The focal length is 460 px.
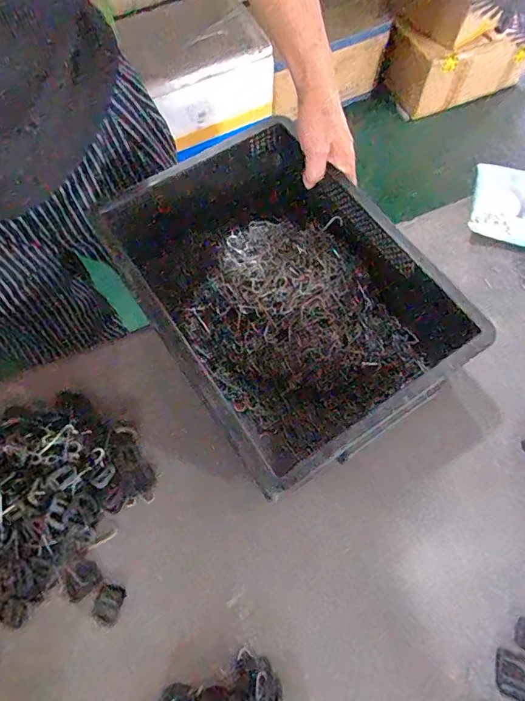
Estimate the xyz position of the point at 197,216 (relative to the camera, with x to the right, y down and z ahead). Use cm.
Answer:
(-7.2, -15.0, 52.0)

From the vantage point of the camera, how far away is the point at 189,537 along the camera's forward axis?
456mm

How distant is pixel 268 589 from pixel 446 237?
1.549 ft

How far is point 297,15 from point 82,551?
53.1 centimetres

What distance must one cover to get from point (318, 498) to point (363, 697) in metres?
0.17

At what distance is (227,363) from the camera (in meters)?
0.50

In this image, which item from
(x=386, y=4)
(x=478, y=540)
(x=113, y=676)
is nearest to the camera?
(x=113, y=676)

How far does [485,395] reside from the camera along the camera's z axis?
1.633 feet

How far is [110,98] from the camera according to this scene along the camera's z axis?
1.595ft

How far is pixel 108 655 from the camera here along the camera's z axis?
408 millimetres

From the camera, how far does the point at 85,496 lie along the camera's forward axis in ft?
1.50

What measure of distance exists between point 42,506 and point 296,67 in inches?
19.10

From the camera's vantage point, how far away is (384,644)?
426mm

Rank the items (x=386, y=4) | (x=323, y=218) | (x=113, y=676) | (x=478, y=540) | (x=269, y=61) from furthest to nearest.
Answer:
(x=386, y=4) > (x=269, y=61) > (x=323, y=218) > (x=478, y=540) > (x=113, y=676)

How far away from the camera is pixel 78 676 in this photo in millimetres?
404

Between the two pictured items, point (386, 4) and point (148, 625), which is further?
point (386, 4)

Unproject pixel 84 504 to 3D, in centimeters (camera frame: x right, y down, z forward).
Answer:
(-17.4, 15.0, 45.3)

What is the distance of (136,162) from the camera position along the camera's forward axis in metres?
0.52

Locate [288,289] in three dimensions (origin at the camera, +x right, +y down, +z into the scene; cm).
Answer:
(2.6, -6.1, 46.2)

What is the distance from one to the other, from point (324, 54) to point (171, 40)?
995mm

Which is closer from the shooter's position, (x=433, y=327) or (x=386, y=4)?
(x=433, y=327)

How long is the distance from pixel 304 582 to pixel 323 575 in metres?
0.02

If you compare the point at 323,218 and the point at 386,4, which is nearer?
the point at 323,218
